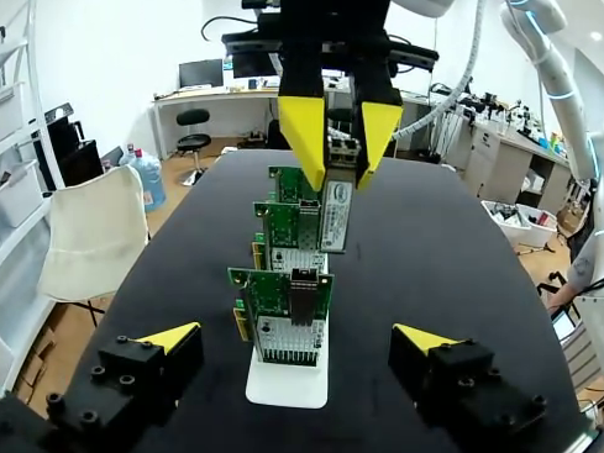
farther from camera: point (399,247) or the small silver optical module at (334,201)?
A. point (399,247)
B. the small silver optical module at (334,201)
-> A
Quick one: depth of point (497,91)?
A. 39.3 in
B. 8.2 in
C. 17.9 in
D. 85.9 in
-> D
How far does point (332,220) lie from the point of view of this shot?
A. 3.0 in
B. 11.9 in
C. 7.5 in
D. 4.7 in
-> D
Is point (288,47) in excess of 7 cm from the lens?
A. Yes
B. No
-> A
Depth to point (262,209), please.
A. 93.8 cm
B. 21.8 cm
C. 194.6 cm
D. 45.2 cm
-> B
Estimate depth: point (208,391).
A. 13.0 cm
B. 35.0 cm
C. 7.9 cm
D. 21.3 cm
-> D
